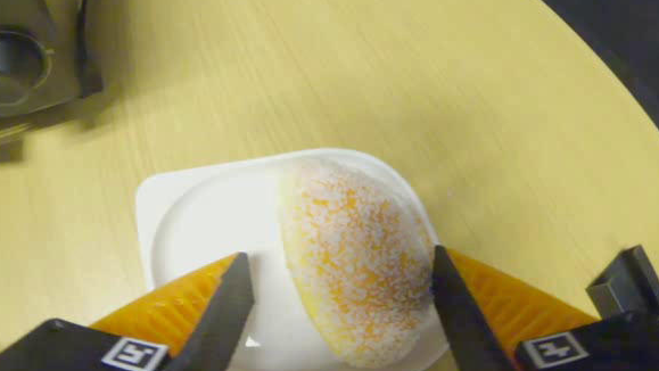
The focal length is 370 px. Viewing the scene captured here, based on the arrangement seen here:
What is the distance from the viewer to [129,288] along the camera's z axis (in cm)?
16.3

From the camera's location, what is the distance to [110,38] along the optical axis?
0.754 ft

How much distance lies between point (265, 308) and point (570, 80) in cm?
33.1

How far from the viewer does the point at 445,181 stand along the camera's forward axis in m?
0.222

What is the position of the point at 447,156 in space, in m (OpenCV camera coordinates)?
(0.075, -0.020, 0.229)

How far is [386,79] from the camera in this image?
0.242 meters

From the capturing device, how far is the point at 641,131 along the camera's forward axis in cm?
27.8

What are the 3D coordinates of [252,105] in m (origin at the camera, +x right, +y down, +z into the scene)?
(-0.047, -0.054, 0.217)

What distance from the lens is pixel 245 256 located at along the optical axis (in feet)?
0.518

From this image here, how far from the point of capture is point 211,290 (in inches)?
4.88

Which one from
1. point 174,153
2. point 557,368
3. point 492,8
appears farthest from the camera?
point 492,8

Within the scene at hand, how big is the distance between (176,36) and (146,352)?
240 millimetres

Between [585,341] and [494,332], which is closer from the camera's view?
[585,341]

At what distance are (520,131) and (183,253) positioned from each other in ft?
0.779

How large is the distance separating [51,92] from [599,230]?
0.366 meters

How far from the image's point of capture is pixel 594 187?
0.773ft

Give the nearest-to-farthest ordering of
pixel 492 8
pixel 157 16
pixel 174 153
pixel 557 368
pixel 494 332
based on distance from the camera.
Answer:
pixel 557 368, pixel 494 332, pixel 174 153, pixel 157 16, pixel 492 8

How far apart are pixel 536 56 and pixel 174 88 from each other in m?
0.309

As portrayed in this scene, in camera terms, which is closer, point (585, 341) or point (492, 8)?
point (585, 341)

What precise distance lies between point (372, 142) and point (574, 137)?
0.575 ft

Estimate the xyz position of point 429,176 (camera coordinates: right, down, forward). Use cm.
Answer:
(6.1, -0.5, 22.2)

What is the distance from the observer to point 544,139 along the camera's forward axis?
24.8 cm

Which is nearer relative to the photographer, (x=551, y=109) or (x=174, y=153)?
(x=174, y=153)
